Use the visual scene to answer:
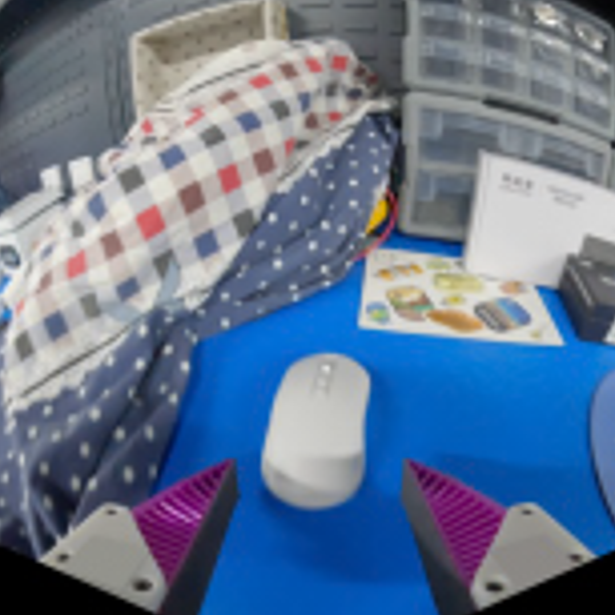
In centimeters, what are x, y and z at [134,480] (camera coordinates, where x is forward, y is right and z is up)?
(17.3, -10.4, -10.1)

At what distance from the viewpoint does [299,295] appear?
0.329 meters

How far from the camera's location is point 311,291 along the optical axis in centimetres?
33.5

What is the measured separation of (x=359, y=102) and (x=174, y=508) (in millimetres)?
453

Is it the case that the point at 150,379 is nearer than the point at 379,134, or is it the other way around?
the point at 150,379

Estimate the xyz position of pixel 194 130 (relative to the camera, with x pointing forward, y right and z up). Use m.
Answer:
(0.249, -0.091, 0.144)

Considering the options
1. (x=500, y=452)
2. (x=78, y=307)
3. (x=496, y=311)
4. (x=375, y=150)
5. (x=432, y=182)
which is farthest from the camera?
(x=432, y=182)

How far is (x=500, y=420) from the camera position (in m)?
0.223

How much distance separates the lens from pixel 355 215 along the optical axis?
12.74 inches

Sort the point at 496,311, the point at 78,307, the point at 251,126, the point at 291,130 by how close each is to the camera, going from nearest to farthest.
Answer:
the point at 78,307
the point at 251,126
the point at 291,130
the point at 496,311

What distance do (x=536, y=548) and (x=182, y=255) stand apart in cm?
27.5

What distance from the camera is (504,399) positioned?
236mm

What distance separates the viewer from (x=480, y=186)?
31.4cm

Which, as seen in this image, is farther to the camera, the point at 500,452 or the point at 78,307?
the point at 78,307

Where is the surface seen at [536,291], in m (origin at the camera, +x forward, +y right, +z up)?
(0.347, 0.266, 0.023)

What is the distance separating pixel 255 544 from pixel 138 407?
12.6cm

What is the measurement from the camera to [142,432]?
0.644 ft

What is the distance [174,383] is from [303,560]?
154 millimetres

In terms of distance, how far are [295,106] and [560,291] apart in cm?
35.7

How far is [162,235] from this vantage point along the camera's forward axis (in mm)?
241

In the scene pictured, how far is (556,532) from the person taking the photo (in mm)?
65

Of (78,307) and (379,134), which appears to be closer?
(78,307)

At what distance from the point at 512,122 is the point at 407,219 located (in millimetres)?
186
